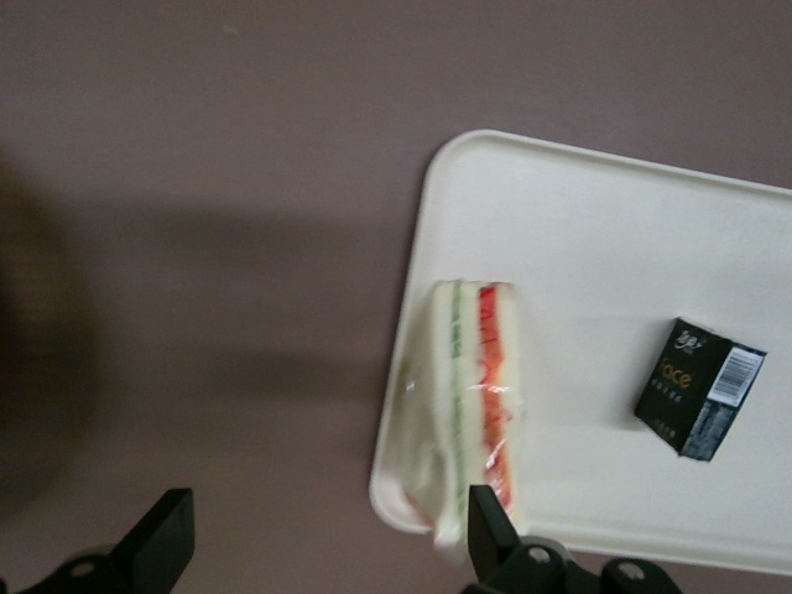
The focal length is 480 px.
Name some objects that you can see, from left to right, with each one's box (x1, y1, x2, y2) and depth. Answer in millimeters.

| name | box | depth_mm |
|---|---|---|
| brown round object | [0, 170, 94, 517] | 302 |
| white tray | [370, 131, 792, 574] | 305 |
| wrapped sandwich | [400, 281, 522, 558] | 253 |
| small black box | [635, 318, 766, 462] | 277 |

